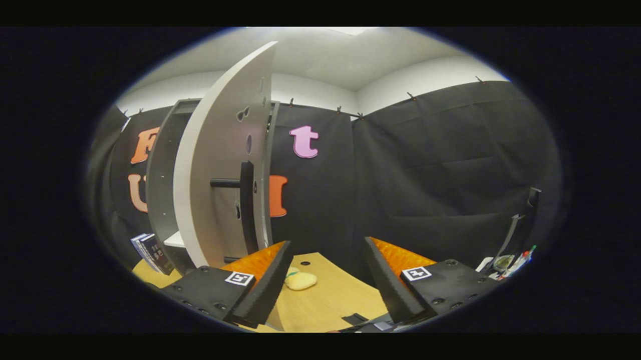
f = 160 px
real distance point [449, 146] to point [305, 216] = 38.8 in
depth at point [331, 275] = 26.5 in
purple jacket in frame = N
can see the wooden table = Y
